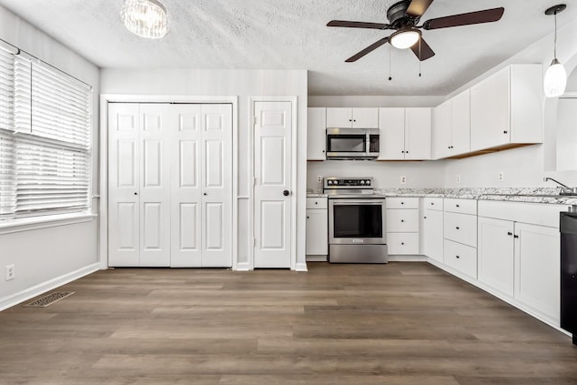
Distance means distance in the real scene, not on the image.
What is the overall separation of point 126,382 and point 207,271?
196 cm

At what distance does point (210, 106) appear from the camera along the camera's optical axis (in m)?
3.46

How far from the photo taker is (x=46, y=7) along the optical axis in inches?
90.3

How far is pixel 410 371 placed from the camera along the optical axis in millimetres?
1500

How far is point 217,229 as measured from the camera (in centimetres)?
348

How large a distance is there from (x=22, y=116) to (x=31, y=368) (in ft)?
6.86

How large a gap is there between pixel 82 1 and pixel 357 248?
3749 millimetres

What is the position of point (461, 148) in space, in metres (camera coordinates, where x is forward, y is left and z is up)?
(3.41, -2.11, 0.53)

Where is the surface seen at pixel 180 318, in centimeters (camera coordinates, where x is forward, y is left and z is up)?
(214, 82, -96)

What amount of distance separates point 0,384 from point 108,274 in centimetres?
196

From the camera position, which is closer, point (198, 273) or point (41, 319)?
point (41, 319)

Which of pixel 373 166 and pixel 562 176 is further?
pixel 373 166

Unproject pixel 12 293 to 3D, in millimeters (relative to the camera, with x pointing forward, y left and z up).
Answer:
(2357, 2322, -850)

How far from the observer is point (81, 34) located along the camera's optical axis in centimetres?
269

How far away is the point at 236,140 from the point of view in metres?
3.43

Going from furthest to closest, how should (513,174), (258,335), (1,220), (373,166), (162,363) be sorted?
(373,166)
(513,174)
(1,220)
(258,335)
(162,363)

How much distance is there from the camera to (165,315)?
2.18 meters

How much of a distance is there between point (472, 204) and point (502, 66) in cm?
175

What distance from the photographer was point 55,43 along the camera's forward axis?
2829 millimetres

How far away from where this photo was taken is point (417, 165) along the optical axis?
14.4 feet

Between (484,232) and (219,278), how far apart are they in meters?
2.73

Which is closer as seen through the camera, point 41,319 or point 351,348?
point 351,348

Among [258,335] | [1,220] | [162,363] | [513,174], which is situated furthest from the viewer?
[513,174]
